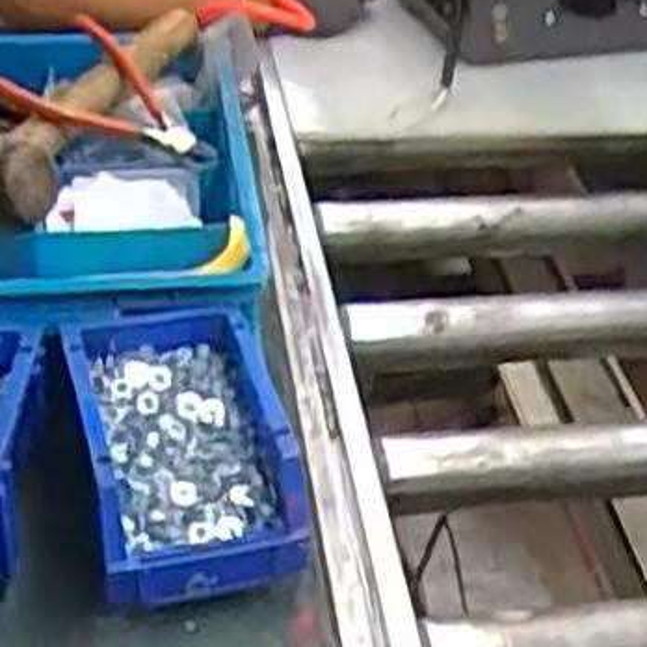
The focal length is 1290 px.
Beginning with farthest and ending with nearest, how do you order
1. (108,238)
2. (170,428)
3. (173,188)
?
1. (173,188)
2. (108,238)
3. (170,428)

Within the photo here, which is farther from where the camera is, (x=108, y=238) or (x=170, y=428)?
(x=108, y=238)

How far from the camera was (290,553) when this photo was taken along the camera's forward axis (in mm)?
650

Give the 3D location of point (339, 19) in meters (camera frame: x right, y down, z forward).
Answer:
(0.017, -0.330, 1.395)

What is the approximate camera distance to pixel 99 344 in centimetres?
74.0

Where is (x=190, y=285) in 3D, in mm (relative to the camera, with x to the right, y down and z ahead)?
(-78, -23, 756)

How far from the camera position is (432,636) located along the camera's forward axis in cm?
69.1

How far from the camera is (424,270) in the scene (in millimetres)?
1106

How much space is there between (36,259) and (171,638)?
270 mm

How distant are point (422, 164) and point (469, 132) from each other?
0.184 feet

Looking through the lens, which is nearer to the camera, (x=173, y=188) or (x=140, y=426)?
(x=140, y=426)

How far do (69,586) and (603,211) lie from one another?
62.7cm

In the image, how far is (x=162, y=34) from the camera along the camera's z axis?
0.993m

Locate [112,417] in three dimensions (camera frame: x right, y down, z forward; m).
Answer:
(-0.112, 0.050, 0.692)

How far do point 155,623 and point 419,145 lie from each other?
0.679 meters

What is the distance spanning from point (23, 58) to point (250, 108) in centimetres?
24.0

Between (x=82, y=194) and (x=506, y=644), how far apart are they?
0.424 m

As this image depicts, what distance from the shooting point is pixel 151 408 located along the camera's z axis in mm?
702

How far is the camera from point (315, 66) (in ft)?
4.377

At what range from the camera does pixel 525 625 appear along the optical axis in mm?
687

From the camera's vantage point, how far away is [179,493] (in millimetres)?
660

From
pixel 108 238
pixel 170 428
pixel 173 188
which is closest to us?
pixel 170 428
